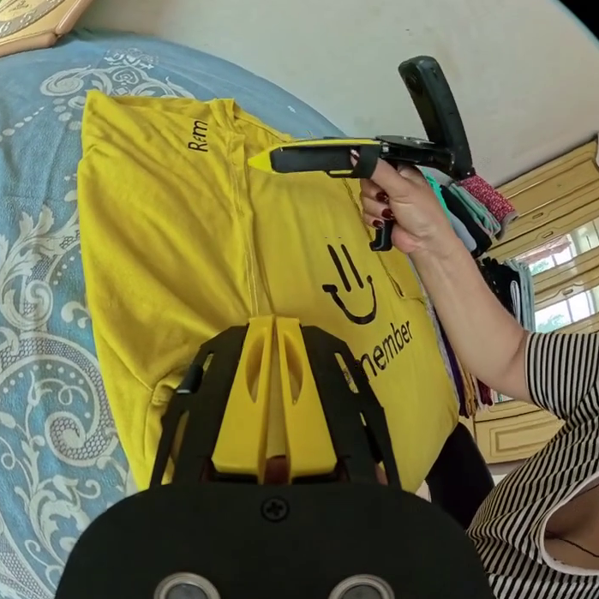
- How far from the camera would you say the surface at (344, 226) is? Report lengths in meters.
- Approx. 0.451 m.
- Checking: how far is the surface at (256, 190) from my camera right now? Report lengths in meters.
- Approx. 0.316 m.
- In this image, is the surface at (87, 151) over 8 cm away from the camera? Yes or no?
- Yes.
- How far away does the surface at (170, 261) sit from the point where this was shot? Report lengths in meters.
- Approx. 0.194 m.
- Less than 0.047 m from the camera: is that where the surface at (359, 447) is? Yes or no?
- No.
